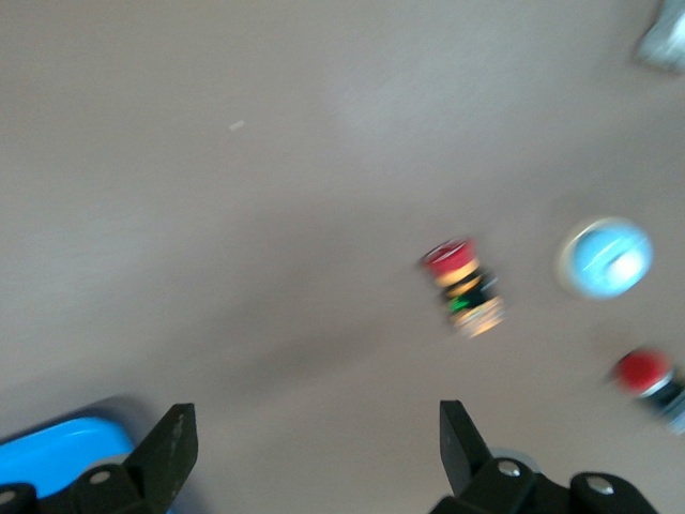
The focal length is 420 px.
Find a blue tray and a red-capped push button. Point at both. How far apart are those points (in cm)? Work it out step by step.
Blue tray: at (54, 450), depth: about 40.5 cm
Red-capped push button: at (462, 287), depth: about 34.7 cm
Offset in the image plane: about 42.0 cm
Depth offset = 40.5 - 34.7 = 5.8 cm
Distance = sqrt(offset in the image plane^2 + depth offset^2) = sqrt(42.0^2 + 5.8^2) = 42.4 cm
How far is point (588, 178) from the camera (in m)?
0.351
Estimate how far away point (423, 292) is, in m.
0.374
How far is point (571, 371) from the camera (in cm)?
39.0
